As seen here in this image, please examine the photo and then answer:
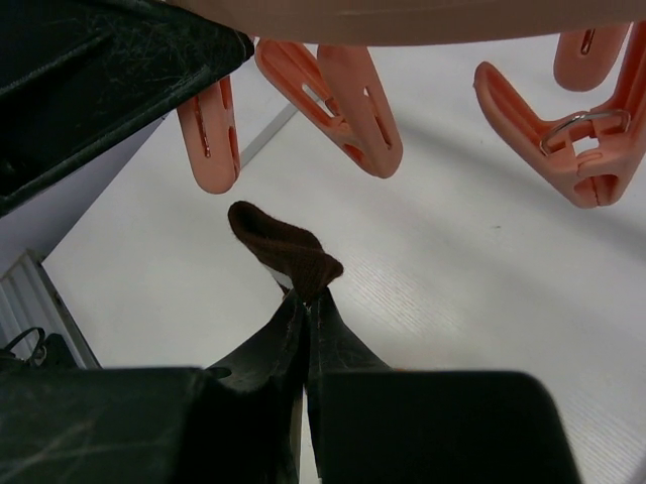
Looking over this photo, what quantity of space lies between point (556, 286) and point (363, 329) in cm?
17.6

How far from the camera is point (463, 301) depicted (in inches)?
14.45

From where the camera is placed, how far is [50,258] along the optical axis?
62.0 cm

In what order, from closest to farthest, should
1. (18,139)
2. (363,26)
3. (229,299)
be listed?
(363,26) < (18,139) < (229,299)

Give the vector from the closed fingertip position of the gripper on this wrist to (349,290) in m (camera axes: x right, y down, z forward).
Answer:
(0.031, 0.028, 0.263)

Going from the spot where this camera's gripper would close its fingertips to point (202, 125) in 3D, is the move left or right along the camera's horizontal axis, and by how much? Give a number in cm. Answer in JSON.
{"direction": "left", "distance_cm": 3.5}

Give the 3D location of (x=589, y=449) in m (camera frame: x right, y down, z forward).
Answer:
(0.198, 0.153, 0.294)

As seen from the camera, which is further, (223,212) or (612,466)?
(223,212)

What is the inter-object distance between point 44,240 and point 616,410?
791 millimetres

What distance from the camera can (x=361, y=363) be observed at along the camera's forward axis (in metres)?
0.079

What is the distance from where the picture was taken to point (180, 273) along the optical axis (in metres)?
0.505

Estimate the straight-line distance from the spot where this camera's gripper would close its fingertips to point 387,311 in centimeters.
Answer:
25.4

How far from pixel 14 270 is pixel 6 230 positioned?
0.068 metres

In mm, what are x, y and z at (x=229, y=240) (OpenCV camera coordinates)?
(-118, -5, 495)

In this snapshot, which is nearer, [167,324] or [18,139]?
[18,139]

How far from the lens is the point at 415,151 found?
0.446 meters

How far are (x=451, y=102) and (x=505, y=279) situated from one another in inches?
8.51

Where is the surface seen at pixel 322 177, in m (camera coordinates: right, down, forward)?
(-0.003, -0.080, 0.480)

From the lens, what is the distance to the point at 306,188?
19.01 inches

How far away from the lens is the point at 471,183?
40.7 cm

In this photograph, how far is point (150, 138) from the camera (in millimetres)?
637

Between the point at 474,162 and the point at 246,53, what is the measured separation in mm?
346

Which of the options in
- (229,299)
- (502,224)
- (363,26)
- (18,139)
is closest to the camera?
(363,26)

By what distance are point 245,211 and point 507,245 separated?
0.299 meters

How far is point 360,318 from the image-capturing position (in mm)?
397

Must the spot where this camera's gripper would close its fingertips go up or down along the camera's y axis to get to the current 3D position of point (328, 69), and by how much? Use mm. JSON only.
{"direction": "up", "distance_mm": 66}
